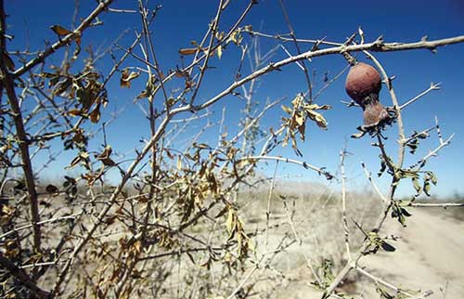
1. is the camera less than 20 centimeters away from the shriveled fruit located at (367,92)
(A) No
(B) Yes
A
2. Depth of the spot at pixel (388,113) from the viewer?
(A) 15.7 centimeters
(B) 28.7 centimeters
B
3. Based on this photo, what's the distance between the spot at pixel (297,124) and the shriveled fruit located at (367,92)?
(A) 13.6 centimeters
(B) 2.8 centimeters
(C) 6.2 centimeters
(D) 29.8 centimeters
C
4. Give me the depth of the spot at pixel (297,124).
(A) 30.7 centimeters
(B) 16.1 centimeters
A
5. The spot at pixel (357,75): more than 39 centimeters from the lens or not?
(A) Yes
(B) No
B
